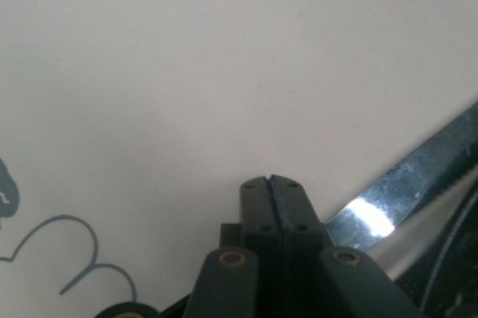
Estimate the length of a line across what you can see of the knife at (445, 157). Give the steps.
Real size ~ 1.5 cm
Edge pixels: (430, 137), (460, 176)
Size in the image = sqrt((460 - 430)**2 + (176 - 137)**2) = 49 px
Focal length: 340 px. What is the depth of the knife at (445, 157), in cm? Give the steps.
Distance = focal length * real size / size in the image = 340 * 1.5 / 49 = 10.4 cm
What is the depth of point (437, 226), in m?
0.102
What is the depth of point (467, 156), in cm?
10.6
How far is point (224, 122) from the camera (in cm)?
12.0
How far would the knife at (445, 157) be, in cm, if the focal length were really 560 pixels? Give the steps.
Distance = focal length * real size / size in the image = 560 * 1.5 / 49 = 17.1 cm
